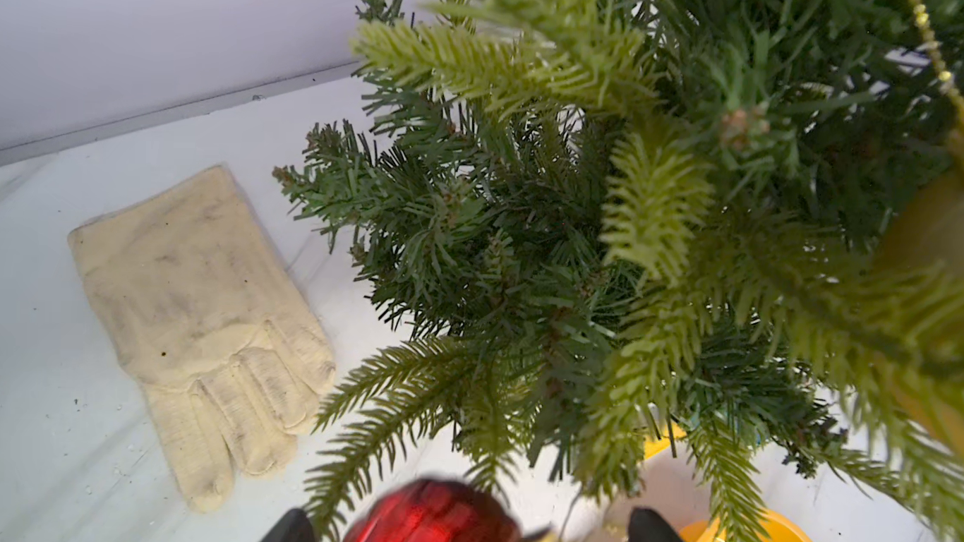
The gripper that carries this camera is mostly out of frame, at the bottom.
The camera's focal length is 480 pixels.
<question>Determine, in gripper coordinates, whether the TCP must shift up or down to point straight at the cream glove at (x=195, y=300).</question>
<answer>In the gripper's own frame, pointing straight at the cream glove at (x=195, y=300) requires the gripper to move down.</answer>
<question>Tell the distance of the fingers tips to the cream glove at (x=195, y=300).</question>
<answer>From the end effector fingertips to the cream glove at (x=195, y=300) it is 37.3 cm.</answer>
